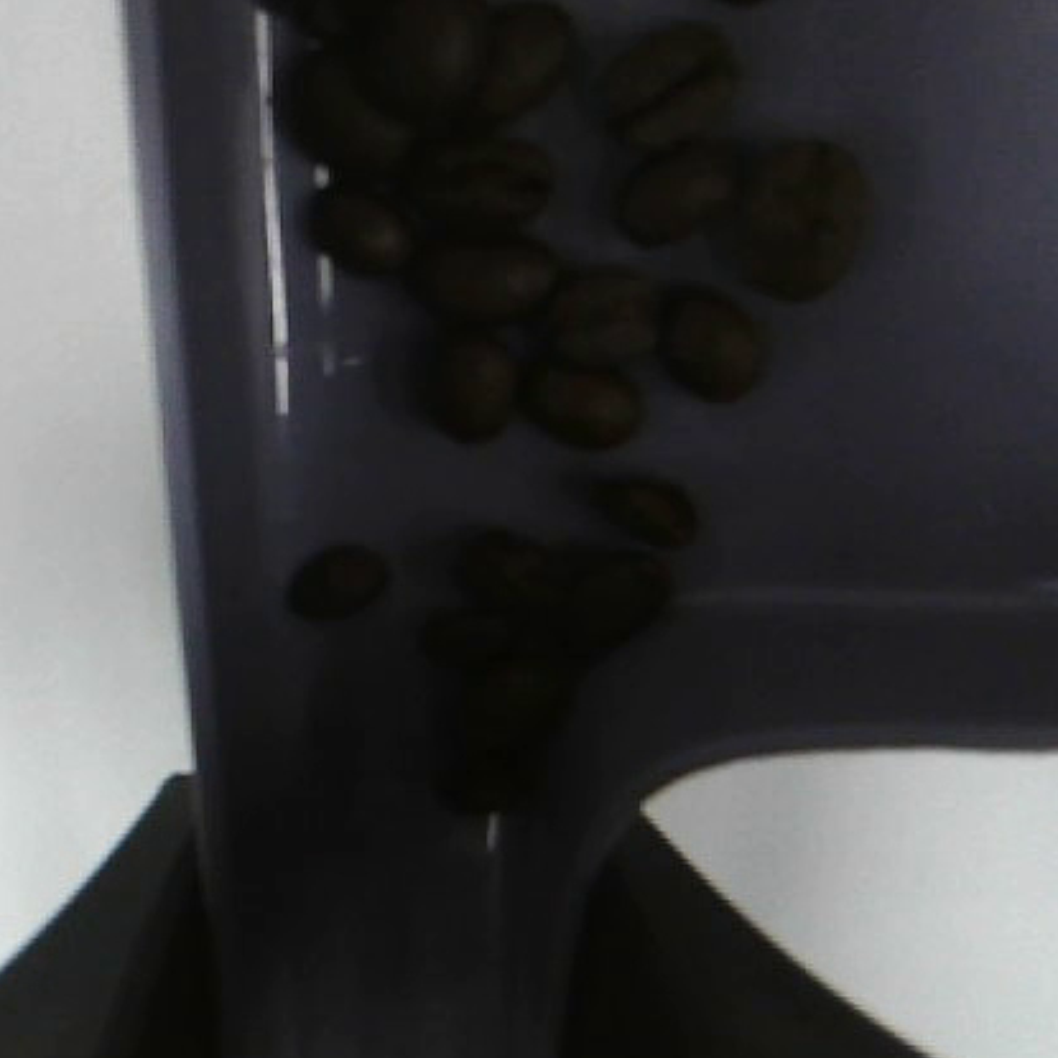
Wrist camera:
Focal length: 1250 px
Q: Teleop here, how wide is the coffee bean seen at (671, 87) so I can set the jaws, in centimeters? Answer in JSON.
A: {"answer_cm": 1.2}
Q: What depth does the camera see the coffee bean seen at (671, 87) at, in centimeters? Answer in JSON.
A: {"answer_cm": 11.1}
